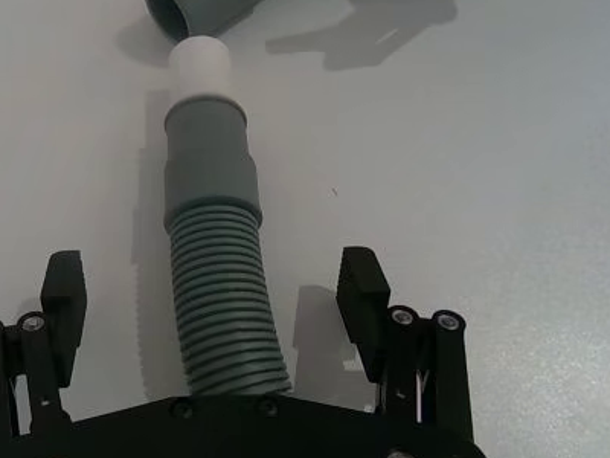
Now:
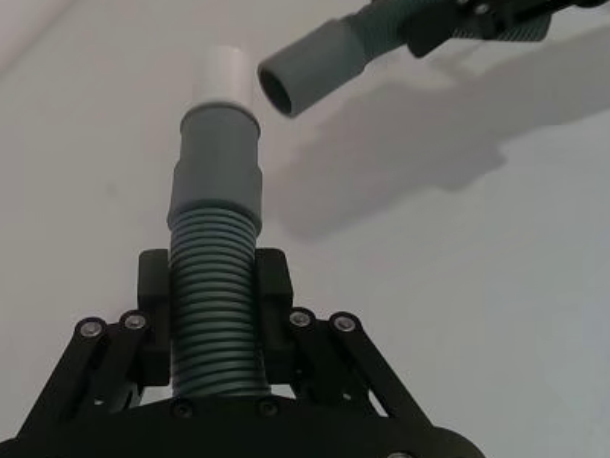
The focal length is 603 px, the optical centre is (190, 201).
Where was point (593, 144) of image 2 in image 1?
[545, 3]
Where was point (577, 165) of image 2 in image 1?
[524, 23]
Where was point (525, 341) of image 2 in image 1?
[438, 206]
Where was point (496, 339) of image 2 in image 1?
[407, 200]
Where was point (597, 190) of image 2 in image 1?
[540, 53]
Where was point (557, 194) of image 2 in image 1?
[498, 50]
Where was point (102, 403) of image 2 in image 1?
on the gripper
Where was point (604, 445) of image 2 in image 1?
[502, 328]
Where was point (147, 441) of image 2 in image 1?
on the gripper
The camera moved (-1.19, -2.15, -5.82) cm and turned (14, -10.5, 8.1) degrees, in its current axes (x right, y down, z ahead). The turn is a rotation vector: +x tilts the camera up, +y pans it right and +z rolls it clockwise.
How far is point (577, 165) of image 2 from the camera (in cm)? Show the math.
Match in image 1: (524, 23)
Lens distortion: small
Without the rotation = (524, 23) rotated by (-14, 10.5, -8.1) degrees = (641, 107)
Shift in x = 641 - 577 = 64 px
Pixels from centre = 641 - 190 = 451 px
Depth = (focal length * move right - pixels from centre * move ahead) / shift = (603 * (-1.19) - 451 * (-5.82)) / 64 = (-717.57 - (-2624.82)) / 64 = 1907.25 / 64 = 29.8 cm
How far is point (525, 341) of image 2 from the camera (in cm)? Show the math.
Match in image 1: (438, 206)
Lens distortion: small
Without the rotation = (438, 206) rotated by (-14, 10.5, -8.1) degrees = (598, 316)
Shift in x = 598 - 525 = 73 px
Pixels from centre = 598 - 190 = 408 px
Depth = (focal length * move right - pixels from centre * move ahead) / shift = (603 * (-1.19) - 408 * (-5.82)) / 73 = (-717.57 - (-2374.56)) / 73 = 1656.99 / 73 = 22.7 cm
